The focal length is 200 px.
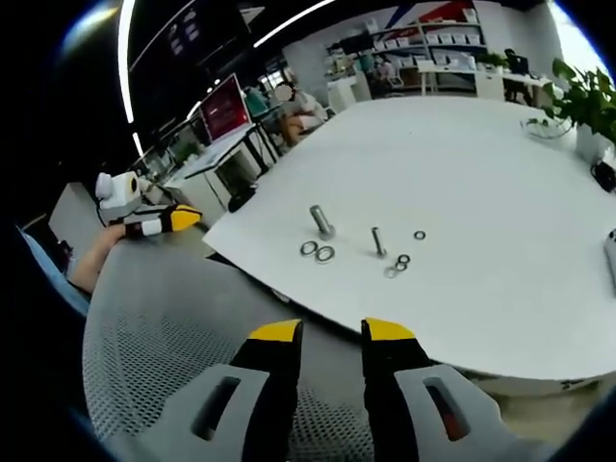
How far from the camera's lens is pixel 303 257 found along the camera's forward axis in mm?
371

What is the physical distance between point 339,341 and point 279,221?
1.036 ft

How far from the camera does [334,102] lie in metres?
3.129

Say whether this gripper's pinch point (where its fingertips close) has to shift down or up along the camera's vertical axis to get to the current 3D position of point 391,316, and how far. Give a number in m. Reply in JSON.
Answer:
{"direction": "down", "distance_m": 0.055}

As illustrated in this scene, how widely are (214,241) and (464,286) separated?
0.618 m

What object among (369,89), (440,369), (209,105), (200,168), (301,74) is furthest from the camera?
(301,74)

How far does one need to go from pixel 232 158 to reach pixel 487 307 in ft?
8.902

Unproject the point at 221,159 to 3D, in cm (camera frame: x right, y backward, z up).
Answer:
(-34.4, -60.7, 24.8)

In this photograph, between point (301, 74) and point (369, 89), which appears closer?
point (369, 89)

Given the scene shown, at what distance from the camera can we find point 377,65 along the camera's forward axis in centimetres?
306.7

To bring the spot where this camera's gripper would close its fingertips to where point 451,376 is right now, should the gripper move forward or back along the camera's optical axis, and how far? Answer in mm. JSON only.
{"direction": "back", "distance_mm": 81}

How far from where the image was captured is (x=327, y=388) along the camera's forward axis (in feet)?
0.654

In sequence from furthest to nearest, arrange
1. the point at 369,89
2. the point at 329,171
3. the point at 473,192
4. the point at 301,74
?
the point at 301,74
the point at 369,89
the point at 329,171
the point at 473,192

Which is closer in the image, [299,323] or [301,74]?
[299,323]

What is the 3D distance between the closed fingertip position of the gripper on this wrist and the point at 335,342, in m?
0.151

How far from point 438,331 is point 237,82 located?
933 millimetres

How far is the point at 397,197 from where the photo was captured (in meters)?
0.386

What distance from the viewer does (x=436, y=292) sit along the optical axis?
0.235 m

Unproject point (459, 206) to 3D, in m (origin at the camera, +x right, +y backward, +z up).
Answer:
(0.250, -0.311, 0.046)

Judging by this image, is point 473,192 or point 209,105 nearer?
point 473,192

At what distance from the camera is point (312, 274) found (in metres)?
0.336

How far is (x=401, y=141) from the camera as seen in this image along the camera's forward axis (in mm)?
550

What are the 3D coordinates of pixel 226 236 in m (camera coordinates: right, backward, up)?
(-0.274, -0.540, -0.013)

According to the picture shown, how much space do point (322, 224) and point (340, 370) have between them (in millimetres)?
238

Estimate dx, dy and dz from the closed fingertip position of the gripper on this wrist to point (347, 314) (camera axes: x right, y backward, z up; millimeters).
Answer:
(24, -137, -59)

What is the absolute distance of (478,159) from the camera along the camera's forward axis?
0.371m

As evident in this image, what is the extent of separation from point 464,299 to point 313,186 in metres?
0.442
